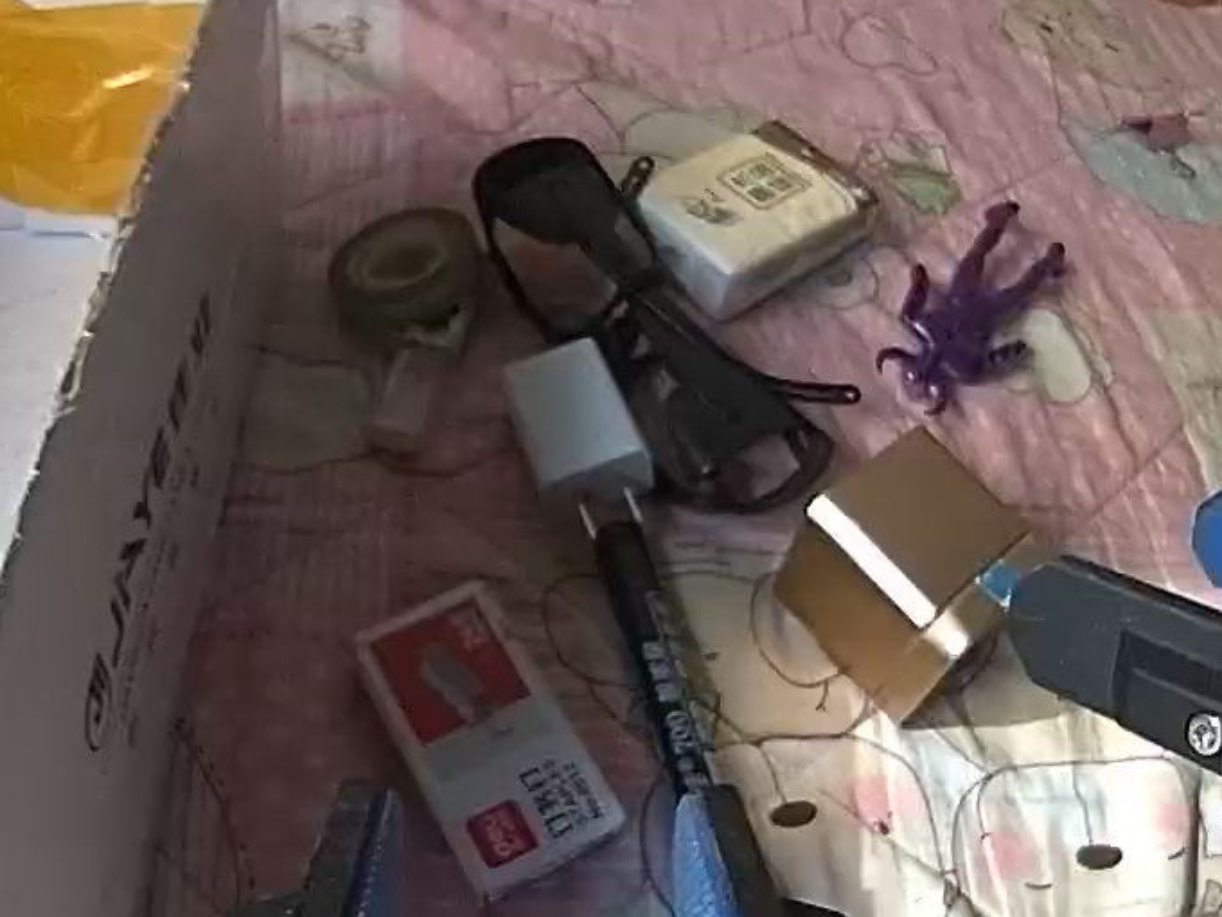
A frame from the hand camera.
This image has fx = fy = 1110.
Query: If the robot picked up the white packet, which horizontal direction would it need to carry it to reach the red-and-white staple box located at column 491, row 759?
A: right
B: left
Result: B
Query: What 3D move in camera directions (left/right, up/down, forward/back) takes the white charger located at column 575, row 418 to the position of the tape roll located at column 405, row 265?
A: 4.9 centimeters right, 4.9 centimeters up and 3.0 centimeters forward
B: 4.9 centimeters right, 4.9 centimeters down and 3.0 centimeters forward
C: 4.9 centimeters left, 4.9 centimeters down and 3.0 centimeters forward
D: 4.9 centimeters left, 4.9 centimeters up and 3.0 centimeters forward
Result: D
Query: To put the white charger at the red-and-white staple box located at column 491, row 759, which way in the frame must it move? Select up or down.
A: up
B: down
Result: B
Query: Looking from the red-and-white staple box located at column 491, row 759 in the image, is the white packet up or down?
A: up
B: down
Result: A
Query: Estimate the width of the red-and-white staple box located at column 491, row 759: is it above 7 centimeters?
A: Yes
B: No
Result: B
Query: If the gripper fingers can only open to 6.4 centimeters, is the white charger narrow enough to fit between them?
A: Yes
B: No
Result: A
